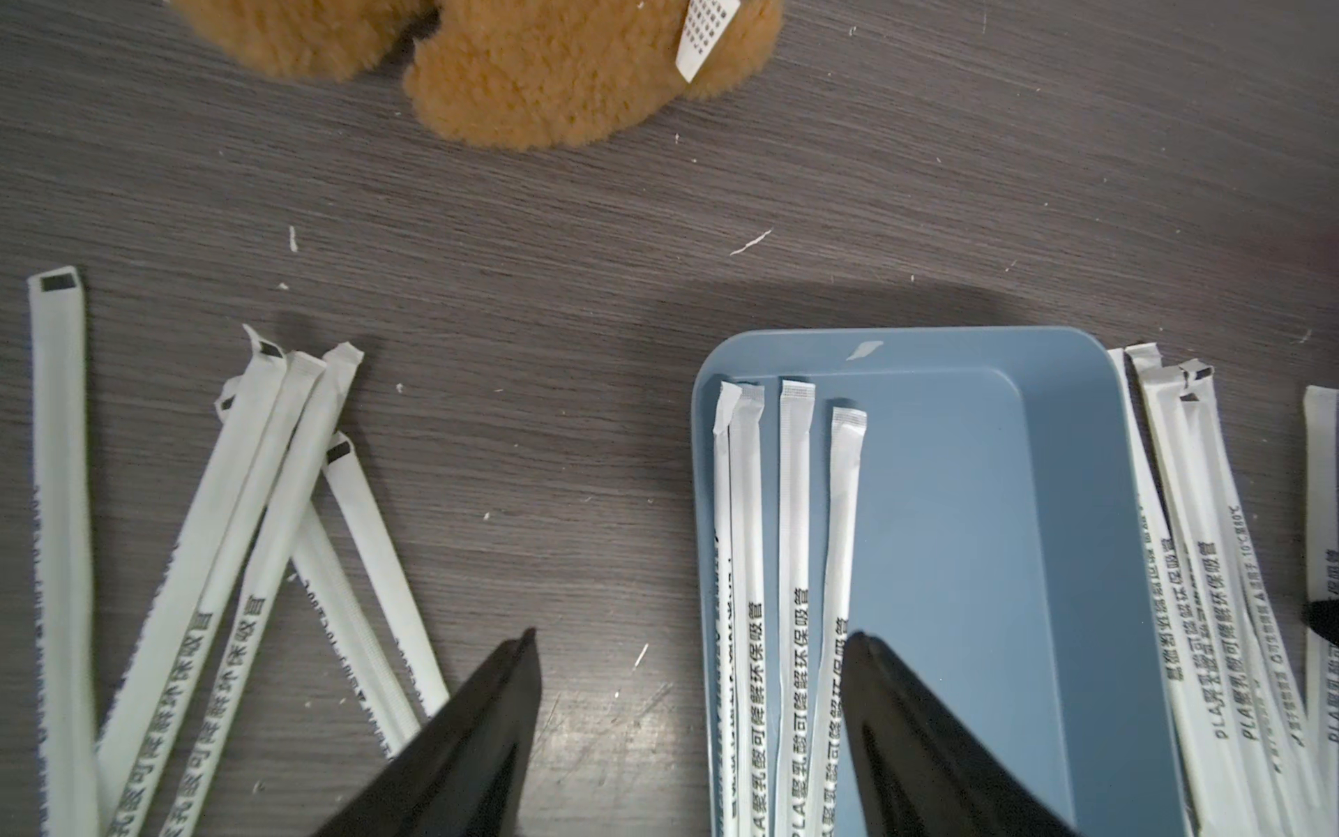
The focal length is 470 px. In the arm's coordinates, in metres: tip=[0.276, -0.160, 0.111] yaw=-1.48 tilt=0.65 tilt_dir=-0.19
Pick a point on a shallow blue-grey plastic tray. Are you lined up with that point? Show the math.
Shallow blue-grey plastic tray: at (997, 585)
Spot straight below the gripper: (628, 576)
Gap right in the image ≈ 0.169 m
Gap up in the image ≈ -0.009 m
Image right, in the arm's axes = (cos(yaw), sin(yaw)) = (cos(-1.48), sin(-1.48)) = (0.091, -0.996)
Image up, in the arm's axes = (-sin(yaw), cos(yaw)) = (0.996, 0.091)
Move = gap right · image right + gap up · image up = 0.169 · (0.091, -0.996) + (-0.009) · (0.996, 0.091) = (0.006, -0.169) m
Target = tip + move = (0.276, -0.160) + (0.006, -0.169) = (0.282, -0.329) m
Length of the move = √(0.006² + (-0.169)²) = 0.169 m
Lined up (within 0.02 m)? 0.169 ≥ 0.02, so no
